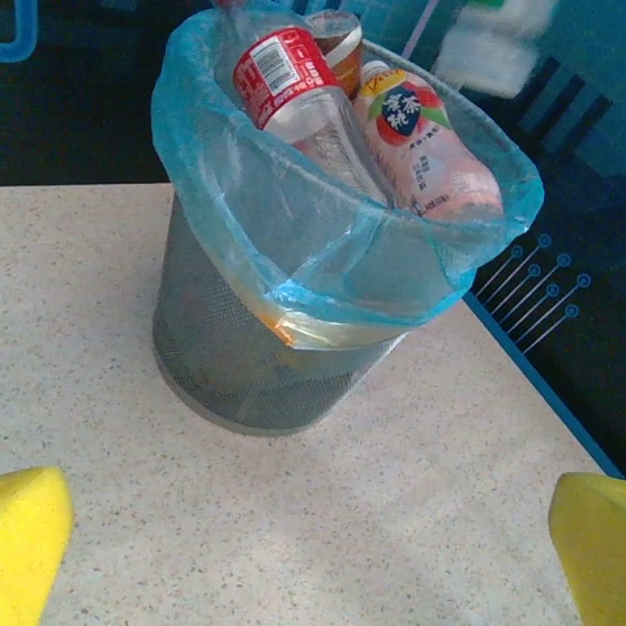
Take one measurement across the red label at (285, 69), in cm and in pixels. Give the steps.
True size ≈ 5.7 cm
Edge pixels: (241, 95), (319, 51)
Size in pixels = √((319 - 241)² + (95 - 51)²) = 90 px
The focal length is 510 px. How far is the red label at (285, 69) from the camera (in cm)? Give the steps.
Distance = focal length × true size / size in pixels = 510 × 5.7 / 90 = 32.3 cm
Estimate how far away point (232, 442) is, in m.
0.46
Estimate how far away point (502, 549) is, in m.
0.49
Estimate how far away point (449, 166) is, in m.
0.32
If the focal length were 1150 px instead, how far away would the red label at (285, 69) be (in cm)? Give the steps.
Distance = focal length × true size / size in pixels = 1150 × 5.7 / 90 = 72.8 cm
